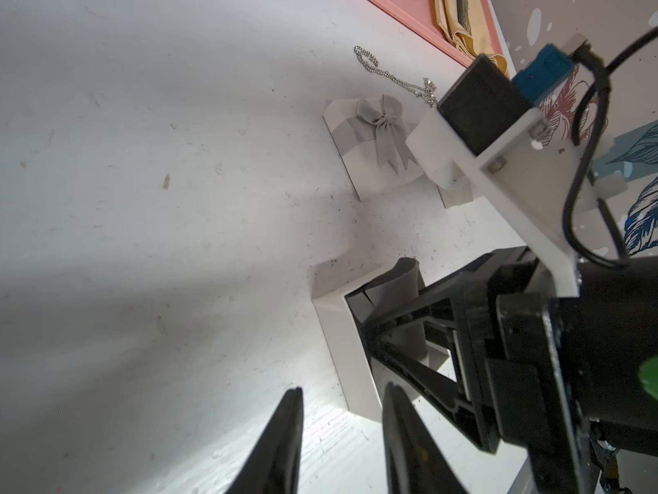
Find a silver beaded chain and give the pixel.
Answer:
[395, 79]

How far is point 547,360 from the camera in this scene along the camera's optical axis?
8.0 cm

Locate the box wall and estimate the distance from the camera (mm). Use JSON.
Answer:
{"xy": [347, 355], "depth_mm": 167}

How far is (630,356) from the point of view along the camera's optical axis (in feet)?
0.271

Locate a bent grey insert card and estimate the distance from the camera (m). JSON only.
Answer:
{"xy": [398, 287], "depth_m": 0.160}

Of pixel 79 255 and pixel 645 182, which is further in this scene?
pixel 645 182

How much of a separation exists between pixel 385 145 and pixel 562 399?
18.6 centimetres

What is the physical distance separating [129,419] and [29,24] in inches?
6.85

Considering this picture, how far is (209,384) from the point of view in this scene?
0.462 ft

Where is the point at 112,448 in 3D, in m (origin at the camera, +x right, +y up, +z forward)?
(-0.087, -0.076, 0.118)

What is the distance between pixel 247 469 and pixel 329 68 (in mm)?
264

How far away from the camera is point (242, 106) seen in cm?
18.5

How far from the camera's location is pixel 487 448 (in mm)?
109

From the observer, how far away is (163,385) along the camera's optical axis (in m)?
0.131

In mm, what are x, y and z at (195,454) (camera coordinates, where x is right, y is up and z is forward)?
(-61, -89, 132)

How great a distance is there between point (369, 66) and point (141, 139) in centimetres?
22.0

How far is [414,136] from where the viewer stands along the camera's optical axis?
13.0cm

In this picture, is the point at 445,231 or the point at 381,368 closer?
the point at 381,368

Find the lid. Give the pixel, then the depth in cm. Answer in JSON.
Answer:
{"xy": [376, 171], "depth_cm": 21.3}

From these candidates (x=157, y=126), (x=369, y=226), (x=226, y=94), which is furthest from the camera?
(x=369, y=226)

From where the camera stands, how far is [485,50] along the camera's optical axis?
437 millimetres
